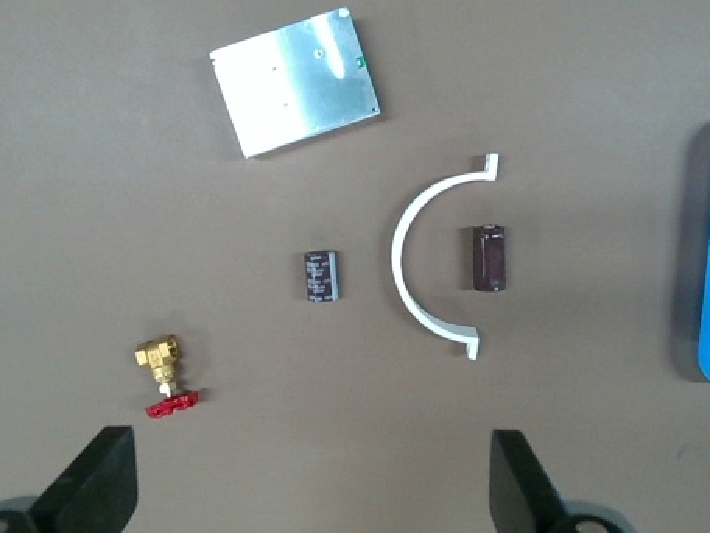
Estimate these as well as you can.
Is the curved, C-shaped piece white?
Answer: Yes, it's white.
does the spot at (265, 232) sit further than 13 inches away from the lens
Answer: Yep
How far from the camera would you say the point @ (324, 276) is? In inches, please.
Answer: 22.7 inches
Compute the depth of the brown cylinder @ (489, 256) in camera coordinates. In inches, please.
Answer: 22.5 inches
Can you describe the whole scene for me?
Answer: Several small hardware items are spread out on a plain grey-brown surface, including a shiny metal box, a white curved piece, two dark cylinders and a brass valve with a red handle. Part of a blue object shows at the right edge, and two black gripper fingers reach in from the bottom.
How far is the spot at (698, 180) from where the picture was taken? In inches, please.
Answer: 23.1 inches
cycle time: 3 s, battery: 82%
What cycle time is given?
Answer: 3 s
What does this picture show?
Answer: It shows a view from above of assorted mechanical and electronic parts lying on a grey-brown surface in front of a black gripper.
